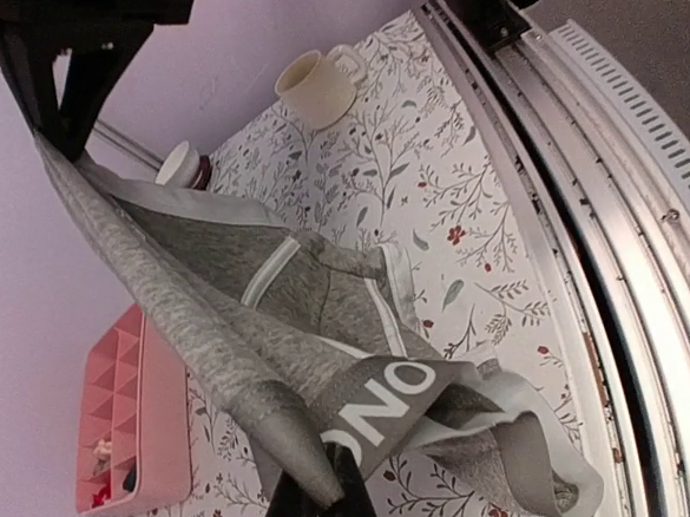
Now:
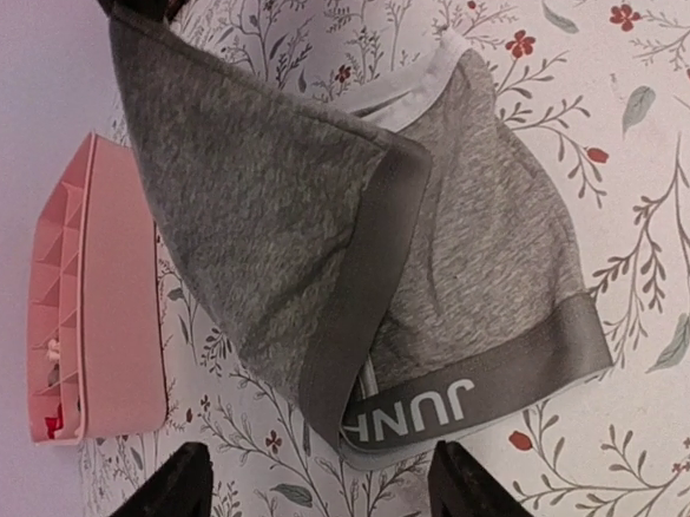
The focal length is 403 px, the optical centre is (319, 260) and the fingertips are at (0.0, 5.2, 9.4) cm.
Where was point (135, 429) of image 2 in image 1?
[169, 496]
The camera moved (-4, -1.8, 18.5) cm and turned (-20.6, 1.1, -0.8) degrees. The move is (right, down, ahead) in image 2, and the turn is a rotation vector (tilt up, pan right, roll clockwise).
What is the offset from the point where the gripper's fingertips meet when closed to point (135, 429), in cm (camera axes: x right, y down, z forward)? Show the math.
Same point in image 1: (169, 496)
Lens distortion: too large to triangulate
Estimated depth: about 29.0 cm
Right of the camera: about -15.3 cm
Down from the camera: about 14.0 cm
Offset = (right, down, depth) - fingertips = (-15.3, 14.0, 29.0) - (0.0, 5.2, 9.4) = (-15.3, 8.8, 19.6) cm
Between the fingers? no
